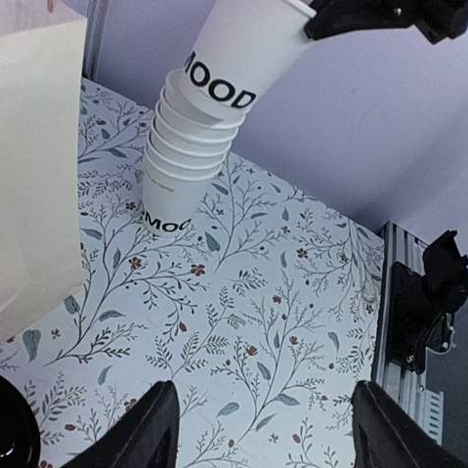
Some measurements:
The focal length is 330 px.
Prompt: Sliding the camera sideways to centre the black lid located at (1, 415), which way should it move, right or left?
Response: left

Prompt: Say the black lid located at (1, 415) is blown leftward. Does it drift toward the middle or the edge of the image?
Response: the edge

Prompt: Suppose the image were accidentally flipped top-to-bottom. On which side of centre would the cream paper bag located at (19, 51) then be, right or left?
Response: left

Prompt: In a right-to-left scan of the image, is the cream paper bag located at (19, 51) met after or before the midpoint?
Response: after

